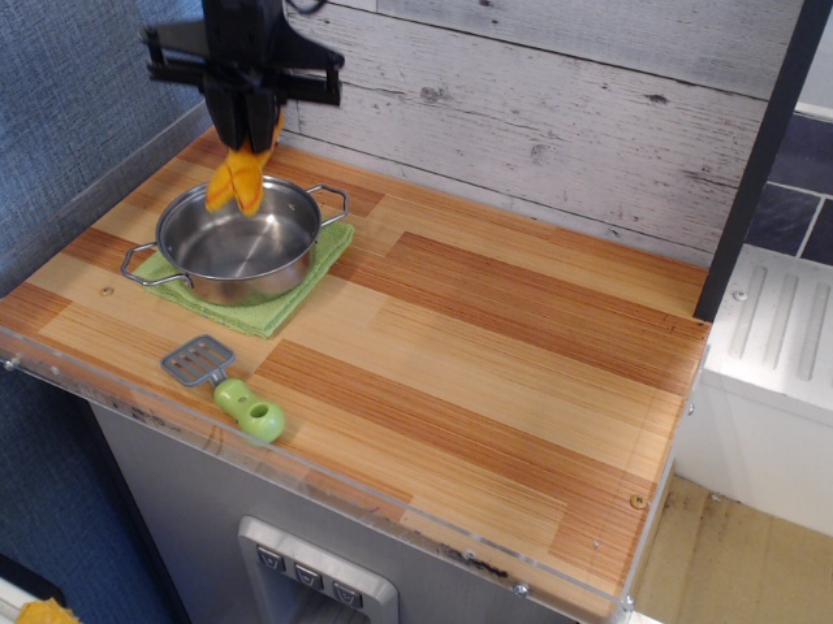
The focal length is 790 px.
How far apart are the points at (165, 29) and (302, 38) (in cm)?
6.9
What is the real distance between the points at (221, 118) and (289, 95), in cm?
4.0
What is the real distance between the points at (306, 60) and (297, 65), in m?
0.006
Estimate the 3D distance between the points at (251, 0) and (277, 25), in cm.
5.2
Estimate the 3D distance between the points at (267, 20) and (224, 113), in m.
0.06
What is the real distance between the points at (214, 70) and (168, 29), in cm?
2.9
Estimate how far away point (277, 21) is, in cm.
40.7
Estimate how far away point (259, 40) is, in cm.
38.2
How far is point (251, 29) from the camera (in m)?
0.38
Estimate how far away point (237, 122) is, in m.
0.44
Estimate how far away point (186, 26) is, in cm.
40.4
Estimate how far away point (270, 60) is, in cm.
39.7
